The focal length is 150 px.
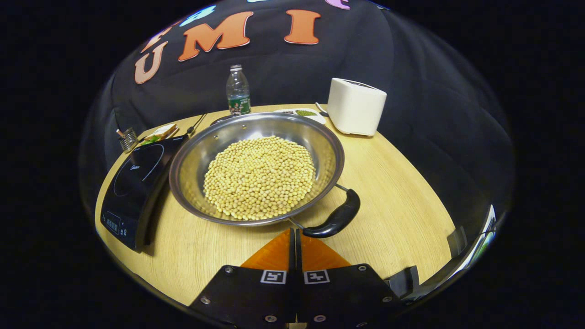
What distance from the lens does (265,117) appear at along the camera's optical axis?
0.952 ft

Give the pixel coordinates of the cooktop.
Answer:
(135, 183)

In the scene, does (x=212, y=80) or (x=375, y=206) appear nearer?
(x=375, y=206)

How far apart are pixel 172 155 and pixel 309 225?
0.949 ft

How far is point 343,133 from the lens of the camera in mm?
372

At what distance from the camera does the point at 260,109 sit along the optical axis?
1.813 feet

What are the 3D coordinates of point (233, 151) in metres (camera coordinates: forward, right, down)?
(0.271, -0.117, -0.037)

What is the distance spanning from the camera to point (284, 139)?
0.299 m

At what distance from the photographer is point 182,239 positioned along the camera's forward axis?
0.141 m

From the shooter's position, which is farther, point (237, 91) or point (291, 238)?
point (237, 91)

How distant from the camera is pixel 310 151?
0.874 ft

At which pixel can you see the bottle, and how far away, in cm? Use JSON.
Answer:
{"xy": [238, 96], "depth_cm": 30.3}

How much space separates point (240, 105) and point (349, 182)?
0.319m

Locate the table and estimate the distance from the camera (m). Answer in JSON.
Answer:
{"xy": [397, 214], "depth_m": 0.183}

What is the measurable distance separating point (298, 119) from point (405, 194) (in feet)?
0.890

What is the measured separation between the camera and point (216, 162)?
0.246 metres

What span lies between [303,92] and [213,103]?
0.436m

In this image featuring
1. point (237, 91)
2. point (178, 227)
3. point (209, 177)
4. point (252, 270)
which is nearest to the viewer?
point (252, 270)

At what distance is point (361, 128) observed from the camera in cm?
34.4

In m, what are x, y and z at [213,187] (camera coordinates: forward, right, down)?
(0.207, -0.126, 0.035)

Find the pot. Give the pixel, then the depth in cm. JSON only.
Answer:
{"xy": [256, 173], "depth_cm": 23.6}

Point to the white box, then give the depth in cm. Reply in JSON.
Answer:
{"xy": [355, 106], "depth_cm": 30.6}
